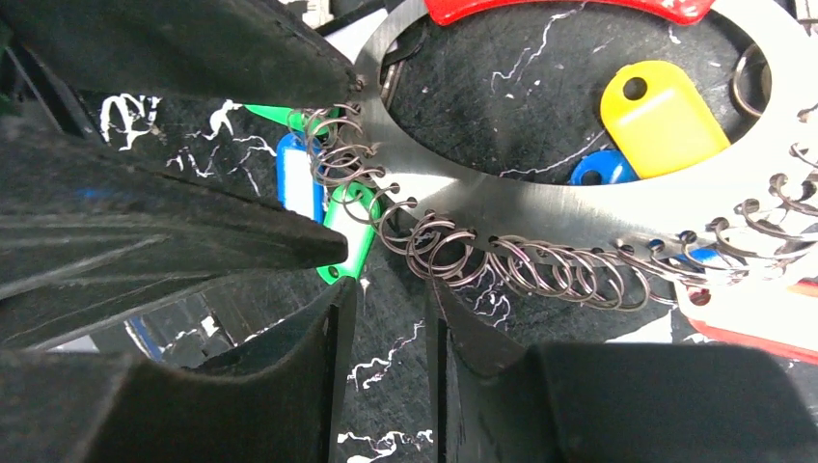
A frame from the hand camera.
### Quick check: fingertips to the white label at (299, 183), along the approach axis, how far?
The white label at (299, 183) is 4.5 cm ahead.

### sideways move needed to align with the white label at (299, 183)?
3.7 cm left, approximately.

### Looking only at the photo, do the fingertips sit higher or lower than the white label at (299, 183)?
The fingertips are lower in the photo.

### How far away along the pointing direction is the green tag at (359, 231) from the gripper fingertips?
I'd say 2.7 cm.

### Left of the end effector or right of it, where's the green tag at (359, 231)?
Confirmed: left.

